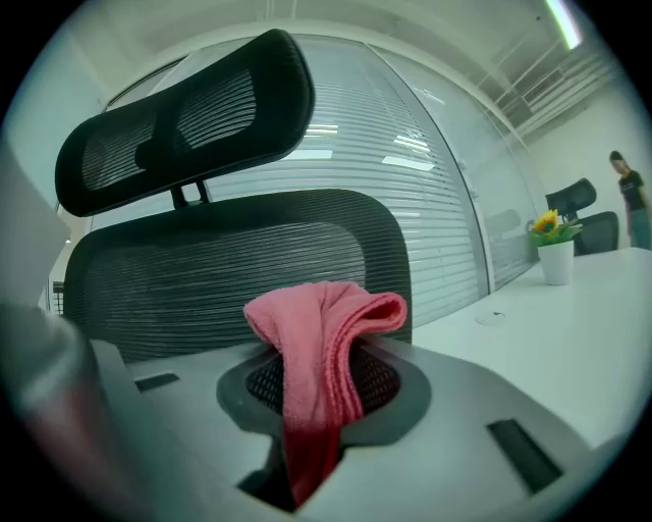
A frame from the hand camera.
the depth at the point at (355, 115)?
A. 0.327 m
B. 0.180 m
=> A. 0.327 m
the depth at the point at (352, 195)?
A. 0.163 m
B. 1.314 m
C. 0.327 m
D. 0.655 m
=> A. 0.163 m
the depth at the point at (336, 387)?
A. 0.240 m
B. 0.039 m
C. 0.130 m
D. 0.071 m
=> D. 0.071 m
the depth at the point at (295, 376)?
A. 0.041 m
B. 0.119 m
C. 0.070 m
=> C. 0.070 m
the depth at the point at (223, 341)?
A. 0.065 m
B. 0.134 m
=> B. 0.134 m
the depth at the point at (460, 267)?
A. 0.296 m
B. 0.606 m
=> A. 0.296 m
